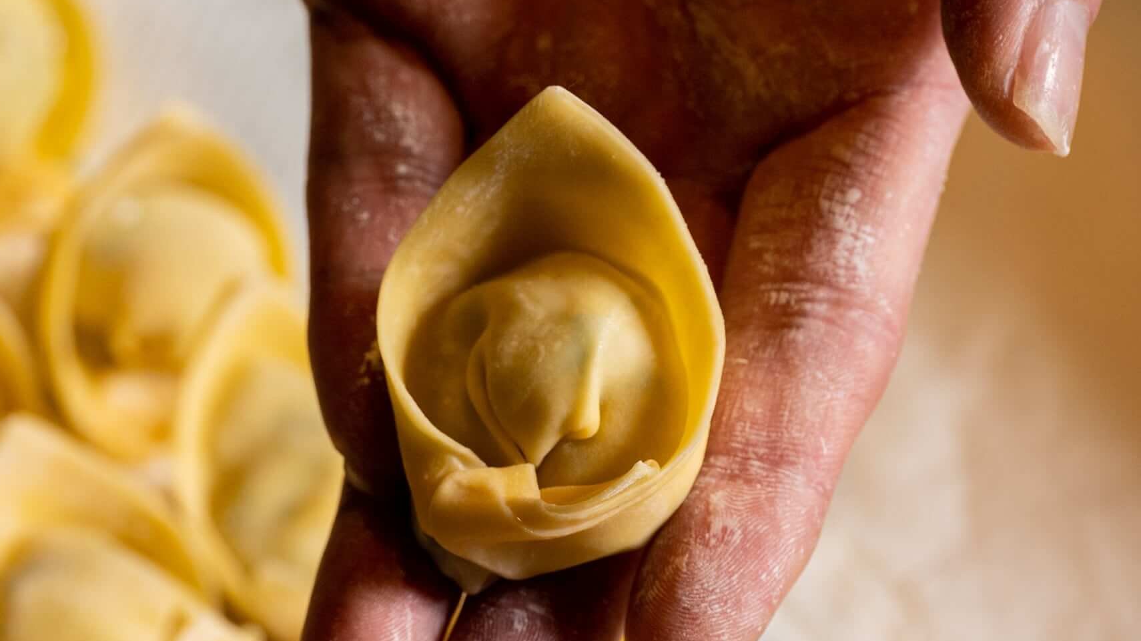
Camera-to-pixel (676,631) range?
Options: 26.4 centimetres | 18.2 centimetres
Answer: 26.4 centimetres
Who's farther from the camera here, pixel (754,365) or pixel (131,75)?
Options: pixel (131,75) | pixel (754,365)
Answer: pixel (131,75)
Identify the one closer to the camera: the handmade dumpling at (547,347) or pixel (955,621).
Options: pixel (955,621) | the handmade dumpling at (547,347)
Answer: the handmade dumpling at (547,347)
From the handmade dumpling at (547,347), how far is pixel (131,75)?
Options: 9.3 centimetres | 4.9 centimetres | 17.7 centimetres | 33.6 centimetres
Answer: 17.7 centimetres
